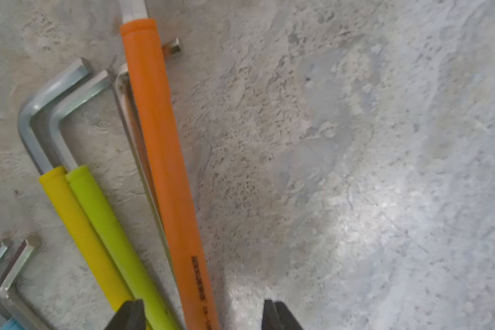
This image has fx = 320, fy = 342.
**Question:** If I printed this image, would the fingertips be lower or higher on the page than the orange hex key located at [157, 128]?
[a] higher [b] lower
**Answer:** b

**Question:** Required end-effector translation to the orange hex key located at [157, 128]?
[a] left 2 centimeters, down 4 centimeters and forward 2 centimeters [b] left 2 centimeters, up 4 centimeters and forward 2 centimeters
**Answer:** b

